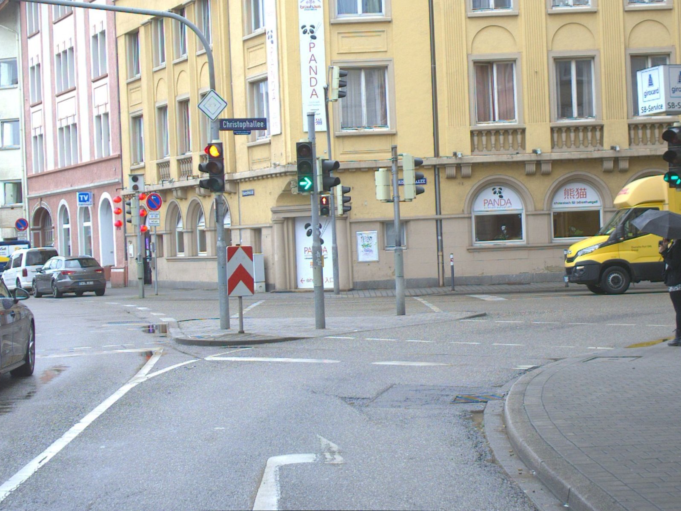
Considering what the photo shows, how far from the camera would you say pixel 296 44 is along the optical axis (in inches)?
1696

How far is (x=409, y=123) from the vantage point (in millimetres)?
42866

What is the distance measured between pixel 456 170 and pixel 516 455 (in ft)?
108

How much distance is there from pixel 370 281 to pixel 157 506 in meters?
34.6

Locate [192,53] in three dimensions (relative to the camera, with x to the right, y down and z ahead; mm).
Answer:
(-5182, -7028, 50826)

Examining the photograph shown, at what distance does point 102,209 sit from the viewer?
61845mm

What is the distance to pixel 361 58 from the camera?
140 ft

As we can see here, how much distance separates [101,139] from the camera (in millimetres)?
61523

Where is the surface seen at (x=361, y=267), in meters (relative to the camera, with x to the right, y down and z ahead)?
(0.61, 0.36, 42.99)

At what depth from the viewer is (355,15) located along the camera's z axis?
43.0 m

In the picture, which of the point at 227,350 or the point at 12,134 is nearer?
the point at 227,350

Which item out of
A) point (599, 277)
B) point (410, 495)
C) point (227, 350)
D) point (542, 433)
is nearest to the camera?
point (410, 495)

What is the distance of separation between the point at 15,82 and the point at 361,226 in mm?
34924

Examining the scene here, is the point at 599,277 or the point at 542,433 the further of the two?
the point at 599,277

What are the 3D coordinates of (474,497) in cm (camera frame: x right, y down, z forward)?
(78, 140, 854)

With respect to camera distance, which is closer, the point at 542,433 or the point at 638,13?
the point at 542,433

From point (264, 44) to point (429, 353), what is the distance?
2683 centimetres

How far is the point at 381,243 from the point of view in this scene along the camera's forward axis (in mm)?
42960

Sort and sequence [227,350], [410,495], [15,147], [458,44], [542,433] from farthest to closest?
1. [15,147]
2. [458,44]
3. [227,350]
4. [542,433]
5. [410,495]

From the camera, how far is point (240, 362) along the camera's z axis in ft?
58.5

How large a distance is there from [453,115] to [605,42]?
4.89 meters

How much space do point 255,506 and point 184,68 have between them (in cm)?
4388

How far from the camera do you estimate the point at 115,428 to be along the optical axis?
11738mm
